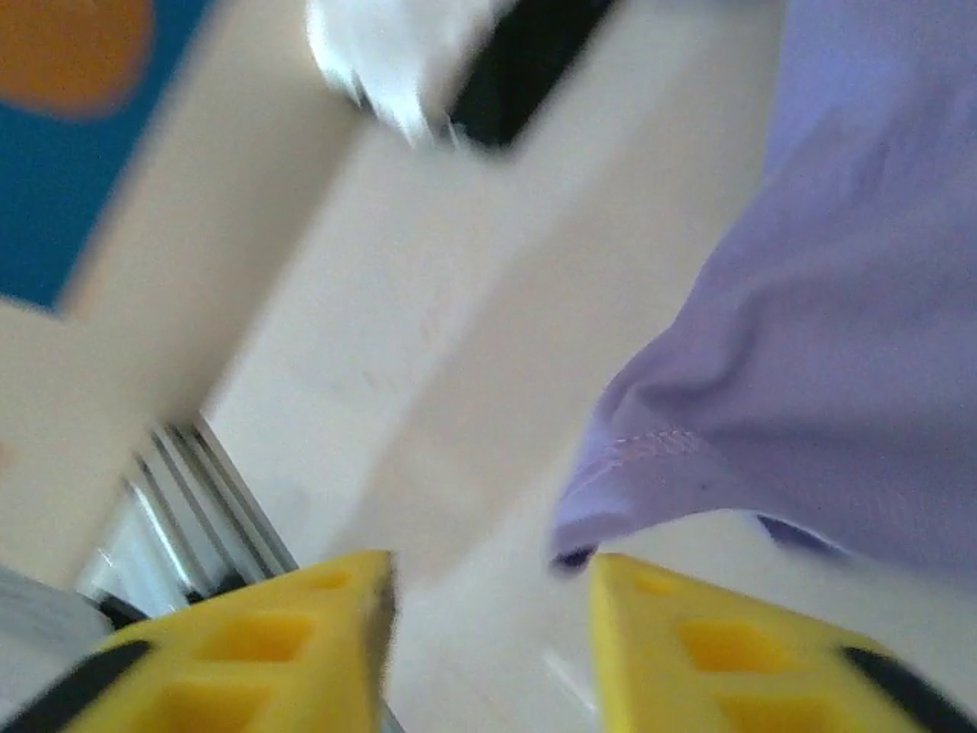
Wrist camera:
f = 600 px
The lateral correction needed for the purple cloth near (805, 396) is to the right.
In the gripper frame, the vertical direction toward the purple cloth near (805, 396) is down.
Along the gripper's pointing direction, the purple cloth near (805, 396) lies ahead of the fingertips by 15.6 cm.
